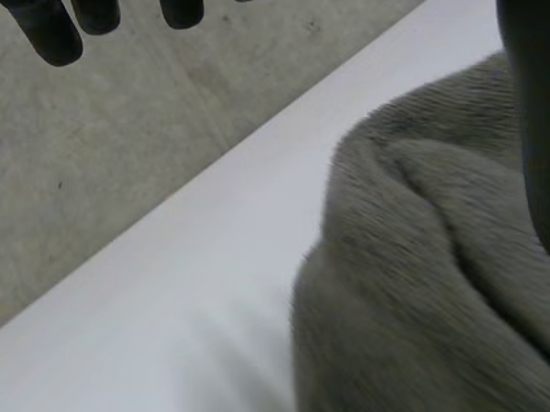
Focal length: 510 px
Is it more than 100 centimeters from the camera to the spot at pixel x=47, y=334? no
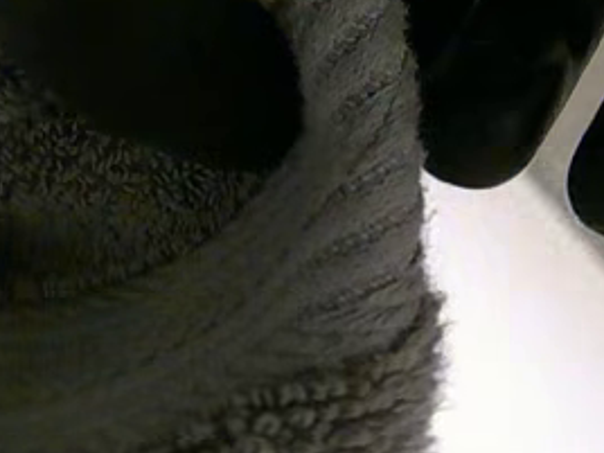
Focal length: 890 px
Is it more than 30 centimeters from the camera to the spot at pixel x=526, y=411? yes
